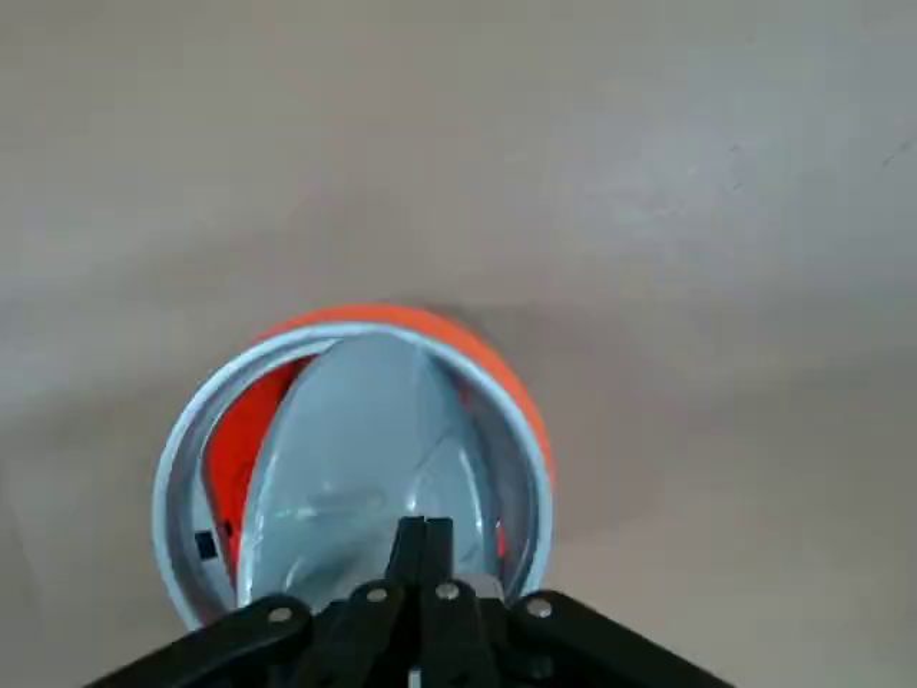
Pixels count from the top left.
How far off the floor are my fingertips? 0.276 m
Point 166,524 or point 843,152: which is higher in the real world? point 166,524
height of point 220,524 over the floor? 0.199 m
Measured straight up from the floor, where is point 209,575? 0.195 m
